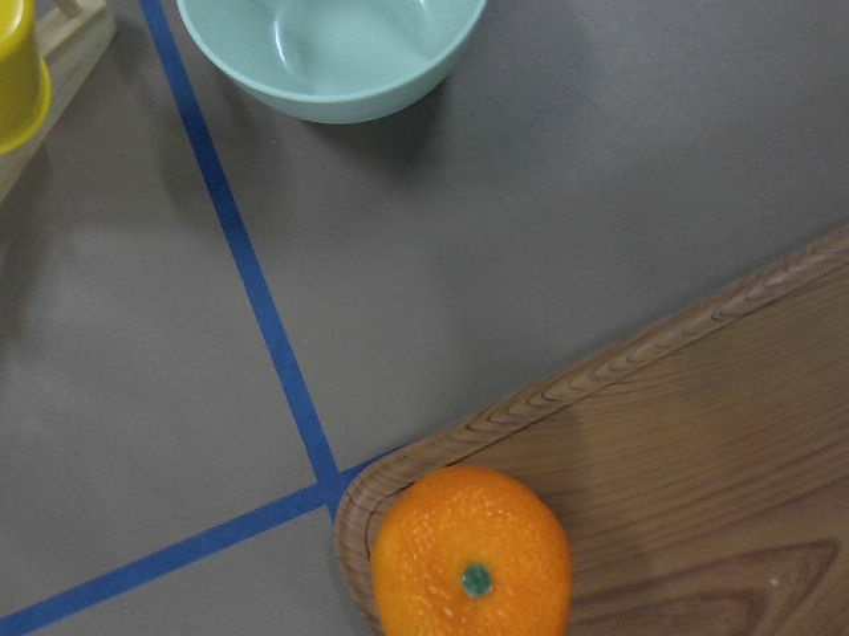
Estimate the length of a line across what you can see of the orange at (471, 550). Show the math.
Real span ~ 6.5 cm
Edge pixels: (373, 550), (568, 550)
Span in the image = 568 - 373 = 195 px
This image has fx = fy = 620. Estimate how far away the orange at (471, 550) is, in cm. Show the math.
Distance from the camera = focal length * real span / span in the image = 620 * 6.5 / 195 = 20.7 cm
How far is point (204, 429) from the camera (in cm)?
27.4
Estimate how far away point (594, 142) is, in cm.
29.6
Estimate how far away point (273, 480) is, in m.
0.268
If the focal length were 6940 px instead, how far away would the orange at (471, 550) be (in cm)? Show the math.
Distance from the camera = focal length * real span / span in the image = 6940 * 6.5 / 195 = 231.3 cm
